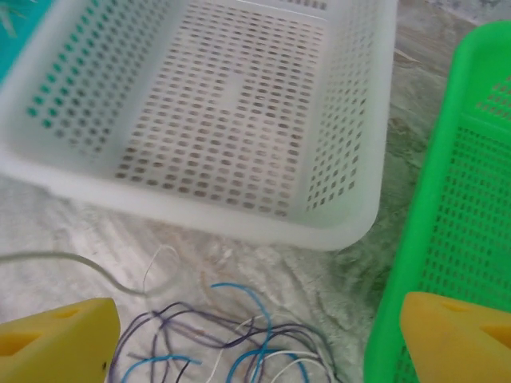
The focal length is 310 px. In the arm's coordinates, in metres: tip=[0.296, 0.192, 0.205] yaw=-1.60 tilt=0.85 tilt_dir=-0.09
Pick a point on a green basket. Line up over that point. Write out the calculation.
Green basket: at (455, 250)
Where the gripper would land: (244, 321)
Gap right in the image: about 0.200 m
Gap up in the image: about 0.059 m
Image right, in the arm's axes = (cos(yaw), sin(yaw)) = (cos(-1.60), sin(-1.60)) = (-0.029, -1.000)
Image up, in the arm's axes = (-sin(yaw), cos(yaw)) = (1.000, -0.029)
Move = gap right * image right + gap up * image up = 0.200 * (-0.029, -1.000) + 0.059 * (1.000, -0.029) = (0.053, -0.202) m
New position = tip + move = (0.296, 0.192) + (0.053, -0.202) = (0.349, -0.010) m
Distance to move = sqrt(0.053^2 + (-0.202)^2) = 0.209 m
Lined up before the move (within 0.02 m)? 0.209 >= 0.02, so no
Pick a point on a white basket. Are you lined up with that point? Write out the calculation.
White basket: at (227, 117)
Where the gripper would land: (244, 321)
Gap right in the image: about -0.018 m
Gap up in the image: about 0.199 m
Image right, in the arm's axes = (cos(yaw), sin(yaw)) = (cos(-1.60), sin(-1.60)) = (-0.029, -1.000)
Image up, in the arm's axes = (-sin(yaw), cos(yaw)) = (1.000, -0.029)
Move = gap right * image right + gap up * image up = -0.018 * (-0.029, -1.000) + 0.199 * (1.000, -0.029) = (0.200, 0.012) m
New position = tip + move = (0.296, 0.192) + (0.200, 0.012) = (0.496, 0.204) m
Distance to move = sqrt(0.200^2 + 0.012^2) = 0.200 m
Lined up (within 0.02 m)? 0.200 >= 0.02, so no
